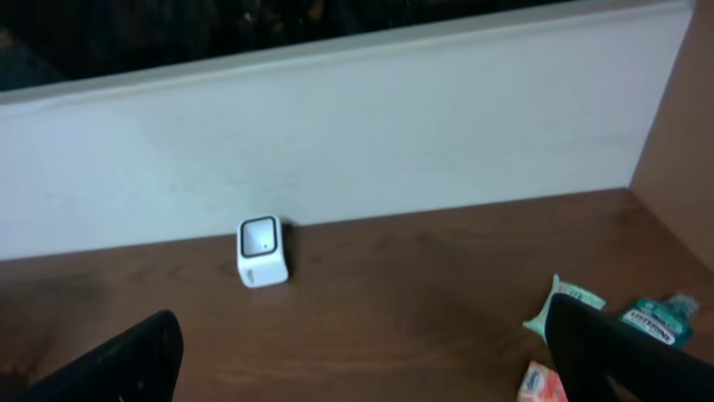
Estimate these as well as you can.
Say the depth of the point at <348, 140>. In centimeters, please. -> I'd say 69.2 cm.
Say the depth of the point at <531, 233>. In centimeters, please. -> I'd say 72.5 cm.
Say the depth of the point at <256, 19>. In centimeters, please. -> I'd say 63.8 cm.
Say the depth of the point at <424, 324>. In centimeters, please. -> I'd say 60.4 cm.
